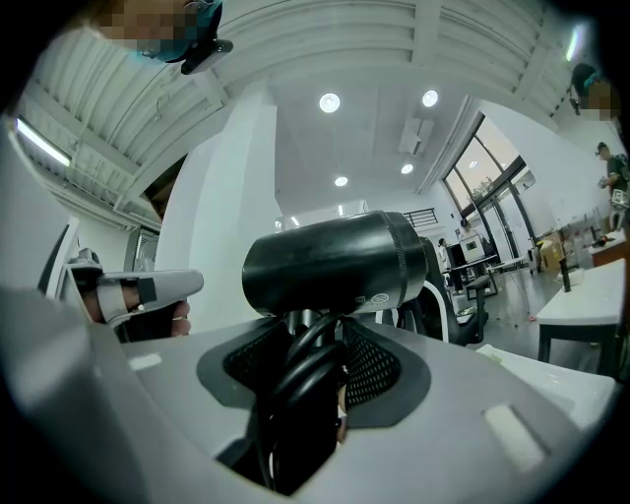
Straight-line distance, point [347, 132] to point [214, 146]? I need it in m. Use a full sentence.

A straight line from point [347, 132] to point [214, 146] would be 4.488 m long.

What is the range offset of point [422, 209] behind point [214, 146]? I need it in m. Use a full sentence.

In this image, point [422, 209] is behind point [214, 146] by roughly 4.622 m.

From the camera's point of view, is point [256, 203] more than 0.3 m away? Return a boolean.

true

